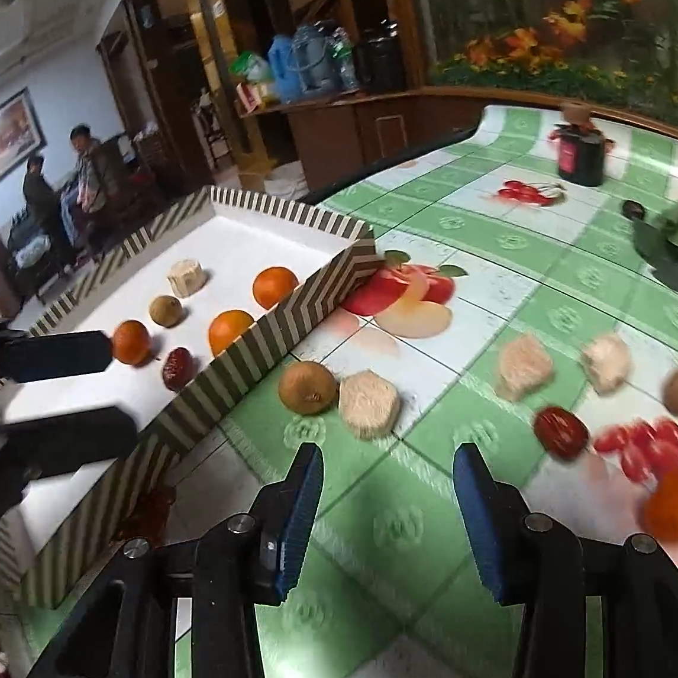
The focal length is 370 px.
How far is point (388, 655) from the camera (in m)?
0.102
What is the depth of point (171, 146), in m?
2.608
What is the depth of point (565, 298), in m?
0.210
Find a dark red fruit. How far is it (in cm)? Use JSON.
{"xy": [177, 369], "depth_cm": 19.5}
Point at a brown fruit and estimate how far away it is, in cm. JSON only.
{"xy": [308, 385], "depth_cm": 17.0}
